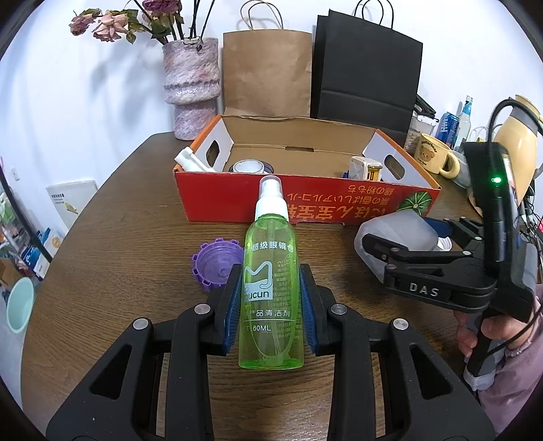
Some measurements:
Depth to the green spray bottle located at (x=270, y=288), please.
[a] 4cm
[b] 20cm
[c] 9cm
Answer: c
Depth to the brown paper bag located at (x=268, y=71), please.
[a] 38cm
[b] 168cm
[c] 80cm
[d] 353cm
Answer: a
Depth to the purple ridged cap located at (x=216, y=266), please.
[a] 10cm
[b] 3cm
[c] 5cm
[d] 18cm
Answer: d
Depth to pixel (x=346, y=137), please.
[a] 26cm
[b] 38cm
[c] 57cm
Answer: b
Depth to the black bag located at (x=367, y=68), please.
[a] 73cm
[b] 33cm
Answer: b
